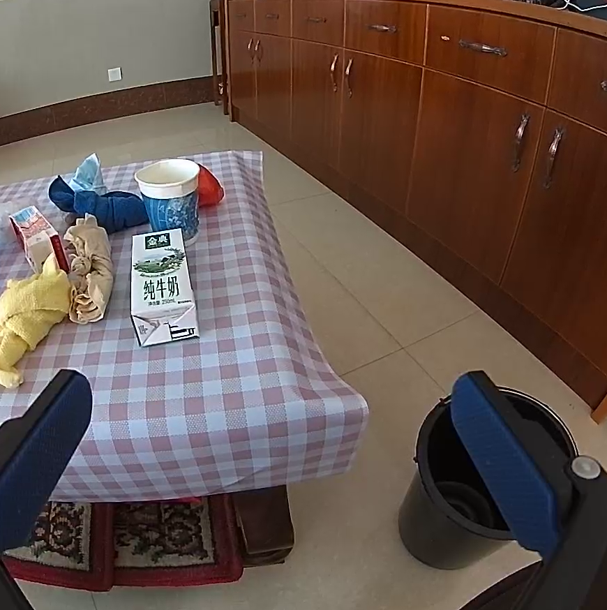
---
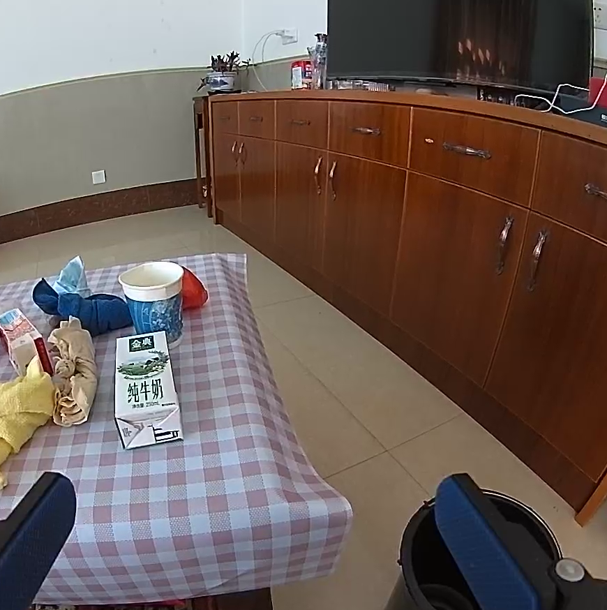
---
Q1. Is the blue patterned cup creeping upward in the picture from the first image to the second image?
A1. no

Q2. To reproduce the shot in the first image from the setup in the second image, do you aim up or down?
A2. down

